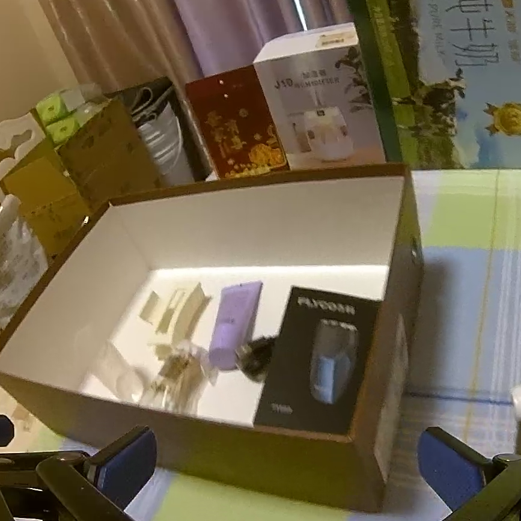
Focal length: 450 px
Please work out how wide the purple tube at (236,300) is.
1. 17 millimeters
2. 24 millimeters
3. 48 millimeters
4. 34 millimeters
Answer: 4
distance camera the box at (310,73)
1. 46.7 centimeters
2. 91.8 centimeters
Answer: 1
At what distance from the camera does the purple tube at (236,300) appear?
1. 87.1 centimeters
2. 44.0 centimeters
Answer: 2
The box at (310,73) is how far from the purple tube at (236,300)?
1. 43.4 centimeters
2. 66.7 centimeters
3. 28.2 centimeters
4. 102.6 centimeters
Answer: 3
